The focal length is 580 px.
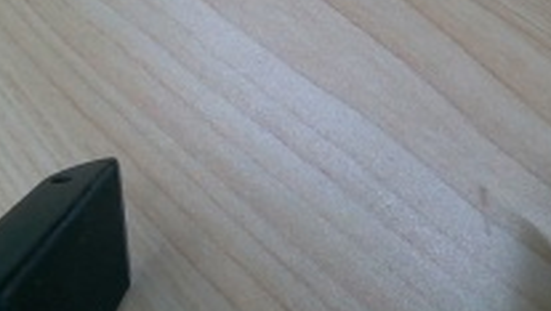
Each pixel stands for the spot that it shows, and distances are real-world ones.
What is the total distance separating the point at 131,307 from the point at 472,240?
6.2 cm

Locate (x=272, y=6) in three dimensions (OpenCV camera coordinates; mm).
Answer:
(0, -34, 133)

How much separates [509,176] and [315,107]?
41 mm

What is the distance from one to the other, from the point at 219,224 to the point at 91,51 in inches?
1.97

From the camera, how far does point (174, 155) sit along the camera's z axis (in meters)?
0.115

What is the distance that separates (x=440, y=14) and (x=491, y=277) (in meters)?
0.062

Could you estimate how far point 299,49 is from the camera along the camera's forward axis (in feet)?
0.416

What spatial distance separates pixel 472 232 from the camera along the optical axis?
0.349 feet

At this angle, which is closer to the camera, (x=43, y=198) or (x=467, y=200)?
(x=43, y=198)

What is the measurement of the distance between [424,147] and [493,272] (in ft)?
0.090

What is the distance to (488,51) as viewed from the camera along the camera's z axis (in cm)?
12.6

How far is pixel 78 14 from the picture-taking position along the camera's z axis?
132mm

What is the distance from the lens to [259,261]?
105 mm

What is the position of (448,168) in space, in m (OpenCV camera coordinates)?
(0.034, 0.003, 0.113)

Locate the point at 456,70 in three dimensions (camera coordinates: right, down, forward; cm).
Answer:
(3.9, -1.8, 12.4)

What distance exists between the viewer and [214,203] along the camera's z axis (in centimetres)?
11.0

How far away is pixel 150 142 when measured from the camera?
117mm

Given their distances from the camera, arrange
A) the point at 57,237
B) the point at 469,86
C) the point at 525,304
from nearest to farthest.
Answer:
the point at 57,237
the point at 525,304
the point at 469,86

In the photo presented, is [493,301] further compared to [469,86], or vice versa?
[469,86]

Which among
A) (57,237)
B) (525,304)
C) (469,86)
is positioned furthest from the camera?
(469,86)

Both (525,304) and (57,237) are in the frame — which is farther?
(525,304)

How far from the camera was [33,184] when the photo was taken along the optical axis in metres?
0.113
